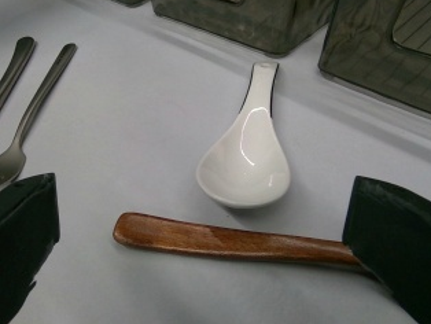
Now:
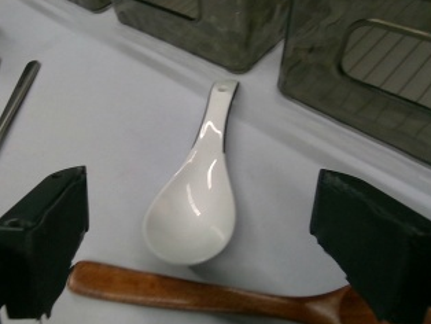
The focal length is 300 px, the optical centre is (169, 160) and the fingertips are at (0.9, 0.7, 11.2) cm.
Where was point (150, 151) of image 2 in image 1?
[193, 120]
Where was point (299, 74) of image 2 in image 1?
[345, 51]
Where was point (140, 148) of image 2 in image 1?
[183, 117]
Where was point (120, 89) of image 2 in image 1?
[158, 69]
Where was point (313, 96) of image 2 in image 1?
[356, 74]
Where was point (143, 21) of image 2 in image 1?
[181, 11]
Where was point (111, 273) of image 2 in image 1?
[160, 224]
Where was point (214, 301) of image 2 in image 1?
[273, 249]
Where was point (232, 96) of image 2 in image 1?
[274, 73]
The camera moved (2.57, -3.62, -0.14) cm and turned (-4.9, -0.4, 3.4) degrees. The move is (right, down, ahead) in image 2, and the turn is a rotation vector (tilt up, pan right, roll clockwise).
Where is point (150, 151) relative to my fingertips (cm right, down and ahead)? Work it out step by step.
In image 1: (193, 120)
Lens distortion: small
Corrected for the turn = (193, 120) rotated by (4.9, 0.4, -3.4) degrees = (192, 92)
Parallax in y = 92 − 151 = -59 px
Pixels from centre = 92 − 160 = -68 px
Depth = (focal length × move down − pixels from centre × move ahead) / parallax = (300 × (-3.62) − (-68) × (-0.14)) / (-59) = (-1086 − 9.52) / (-59) = -1095.52 / (-59) = 18.6 cm
Right of the camera = (x − centre x) × depth / focal length = (150 − 169) × 18.6 / 300 = -1.2 cm
Down from the camera = (y − centre y) × depth / focal length = (151 − 160) × 18.6 / 300 = -0.6 cm
From the fingertips = (right, down, depth) − fingertips = (-1.2, -0.6, 18.6) − (0.9, 0.7, 11.2) = (-2.1, -1.3, 7.4) cm
Between the fingers? no
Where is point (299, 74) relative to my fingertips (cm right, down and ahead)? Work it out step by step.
In image 1: (345, 51)
Lens distortion: small
Corrected for the turn = (345, 51) rotated by (4.9, 0.4, -3.4) degrees = (347, 9)
Parallax in y = 9 − 74 = -65 px
Pixels from centre = 9 − 160 = -151 px
Depth = (focal length × move down − pixels from centre × move ahead) / parallax = (300 × (-3.62) − (-151) × (-0.14)) / (-65) = (-1086 − 21.14) / (-65) = -1107.14 / (-65) = 17.0 cm
Right of the camera = (x − centre x) × depth / focal length = (299 − 169) × 17.0 / 300 = 7.4 cm
Down from the camera = (y − centre y) × depth / focal length = (74 − 160) × 17.0 / 300 = -4.9 cm
From the fingertips = (right, down, depth) − fingertips = (7.4, -4.9, 17.0) − (0.9, 0.7, 11.2) = (6.5, -5.6, 5.8) cm
Between the fingers? no
